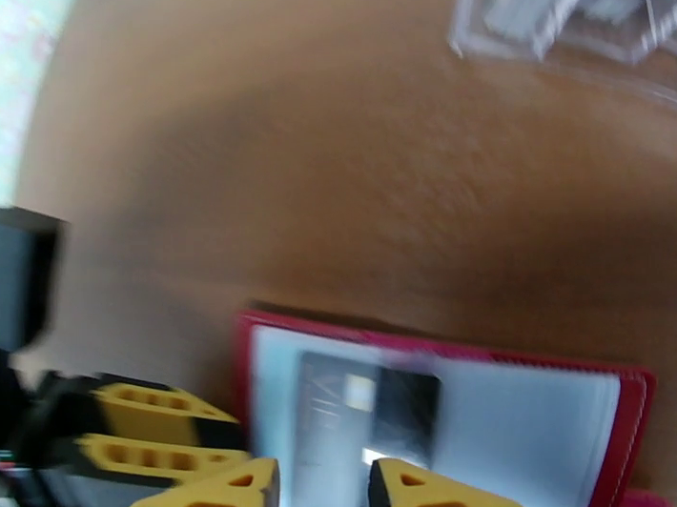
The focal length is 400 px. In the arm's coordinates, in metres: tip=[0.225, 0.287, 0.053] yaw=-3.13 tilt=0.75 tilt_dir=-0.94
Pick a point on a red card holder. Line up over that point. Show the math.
Red card holder: pixel (636, 380)
Spot straight below the gripper: (409, 415)
Offset right in the image ≈ 0.079 m
Offset up in the image ≈ 0.011 m
Image right, in the arm's axes = (cos(yaw), sin(yaw)) = (cos(-3.13), sin(-3.13)) = (-1.000, -0.012)
Image up, in the arm's axes = (-sin(yaw), cos(yaw)) = (0.012, -1.000)
Move = offset right × image right + offset up × image up = 0.079 × (-1.000, -0.012) + 0.011 × (0.012, -1.000) = (-0.079, -0.012) m
Target = tip + move = (0.225, 0.287) + (-0.079, -0.012) = (0.146, 0.275) m
Length of the move = √((-0.079)² + (-0.012)²) = 0.080 m
Lined up before the move (within 0.02 m)? 0.080 ≥ 0.02, so no
